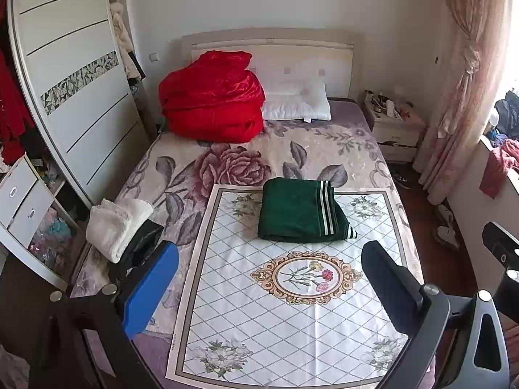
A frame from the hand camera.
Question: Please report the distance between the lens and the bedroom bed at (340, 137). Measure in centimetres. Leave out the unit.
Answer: 123.6

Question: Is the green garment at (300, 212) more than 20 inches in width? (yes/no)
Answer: No

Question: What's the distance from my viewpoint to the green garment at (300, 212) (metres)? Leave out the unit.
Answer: 0.670

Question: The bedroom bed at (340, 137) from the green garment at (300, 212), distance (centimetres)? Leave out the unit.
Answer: 72.9

